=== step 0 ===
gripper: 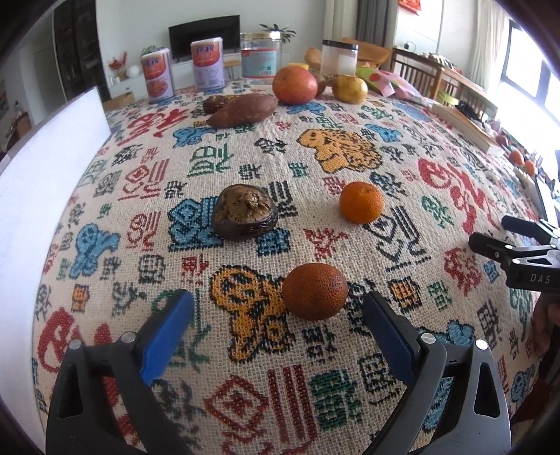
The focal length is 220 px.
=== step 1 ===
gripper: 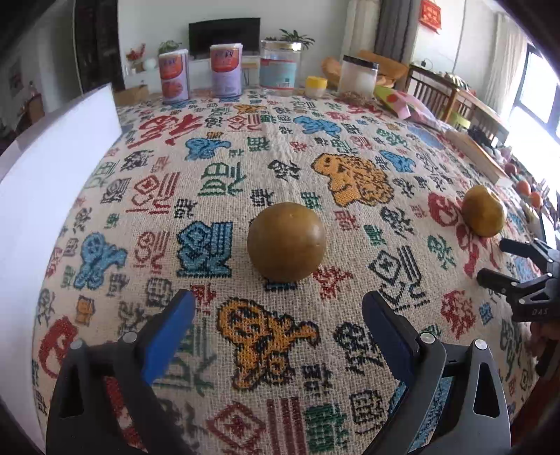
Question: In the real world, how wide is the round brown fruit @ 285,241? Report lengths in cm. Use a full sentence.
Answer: The width across the round brown fruit @ 285,241 works out to 4.6 centimetres.

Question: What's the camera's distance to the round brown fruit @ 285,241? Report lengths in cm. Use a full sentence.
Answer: The camera depth at the round brown fruit @ 285,241 is 11.4 centimetres.

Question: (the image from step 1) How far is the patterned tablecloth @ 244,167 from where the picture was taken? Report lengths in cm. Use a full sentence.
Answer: The patterned tablecloth @ 244,167 lies at roughly 21.7 centimetres from the camera.

